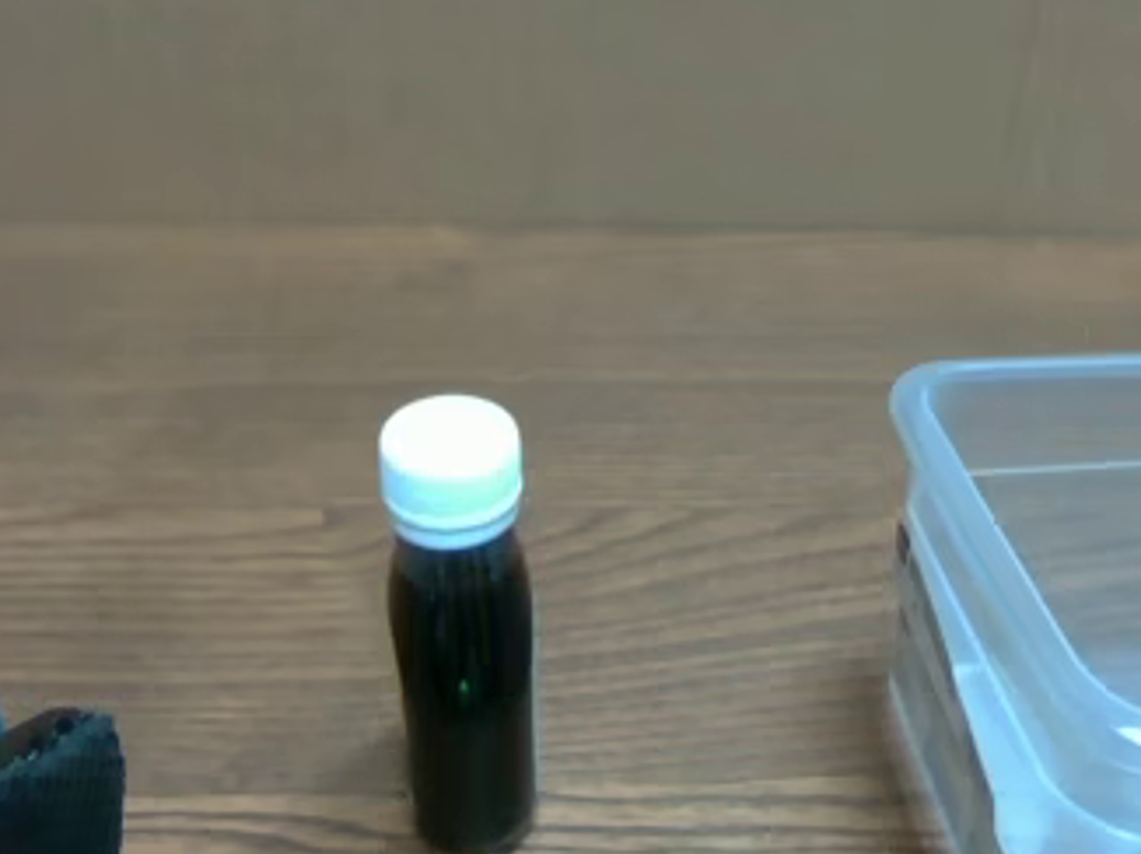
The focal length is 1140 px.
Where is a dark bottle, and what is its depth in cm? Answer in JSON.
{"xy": [460, 596], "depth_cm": 23.9}
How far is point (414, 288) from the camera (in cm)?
54.8
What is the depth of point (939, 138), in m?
0.611
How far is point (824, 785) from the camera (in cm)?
30.2
